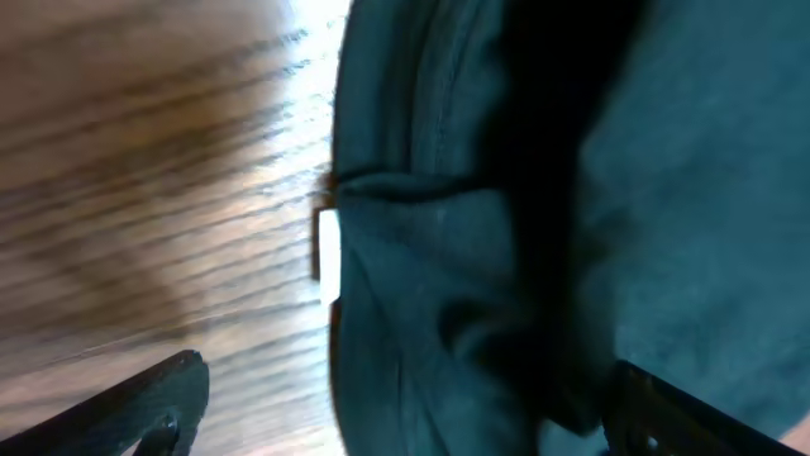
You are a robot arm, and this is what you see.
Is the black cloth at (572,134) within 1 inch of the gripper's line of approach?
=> Nope
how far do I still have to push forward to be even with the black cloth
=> Approx. 1.4 inches
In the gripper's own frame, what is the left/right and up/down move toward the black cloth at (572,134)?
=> Right: 1.7 inches and up: 1.9 inches
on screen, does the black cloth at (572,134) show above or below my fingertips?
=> Above
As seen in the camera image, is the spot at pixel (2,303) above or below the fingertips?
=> Above
